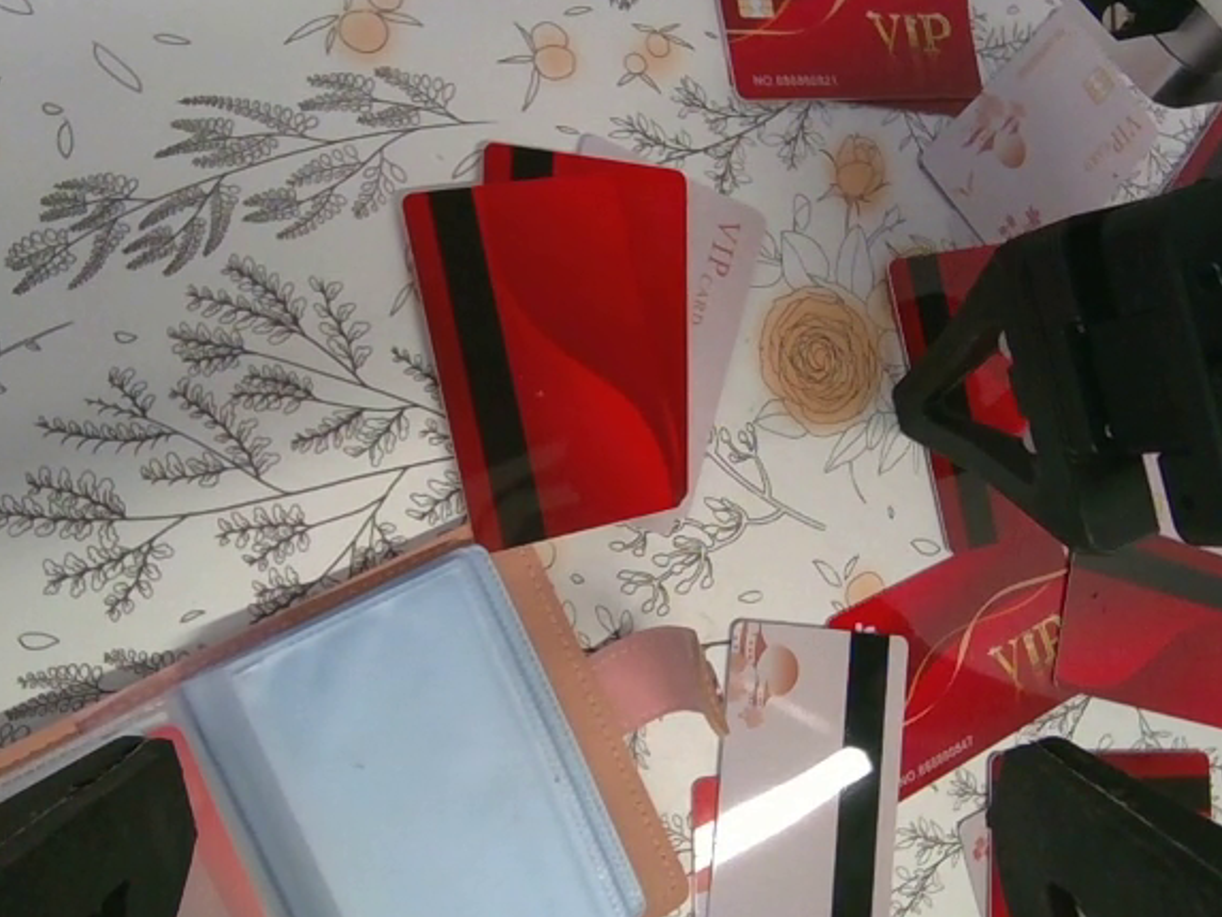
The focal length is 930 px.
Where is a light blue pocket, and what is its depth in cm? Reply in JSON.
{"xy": [382, 726], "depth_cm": 19.5}
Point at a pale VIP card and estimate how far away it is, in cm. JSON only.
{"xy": [1035, 154], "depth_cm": 28.2}
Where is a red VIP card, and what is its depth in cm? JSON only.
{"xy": [847, 15], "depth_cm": 26.3}
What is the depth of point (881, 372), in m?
0.26
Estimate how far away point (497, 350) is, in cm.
21.9
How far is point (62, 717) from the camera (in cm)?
18.5
